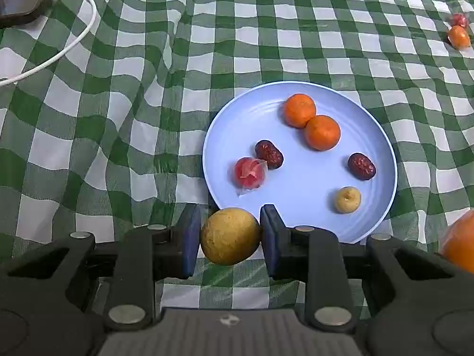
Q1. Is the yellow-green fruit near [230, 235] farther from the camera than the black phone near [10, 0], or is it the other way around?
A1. The black phone.

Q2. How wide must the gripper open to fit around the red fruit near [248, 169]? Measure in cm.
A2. About 3.0 cm.

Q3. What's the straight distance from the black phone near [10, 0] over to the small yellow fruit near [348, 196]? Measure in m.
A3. About 0.371 m.

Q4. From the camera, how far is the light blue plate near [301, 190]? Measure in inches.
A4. About 13.5 in.

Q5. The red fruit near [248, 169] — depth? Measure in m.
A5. About 0.328 m.

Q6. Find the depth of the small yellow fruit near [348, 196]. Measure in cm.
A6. About 32.0 cm.

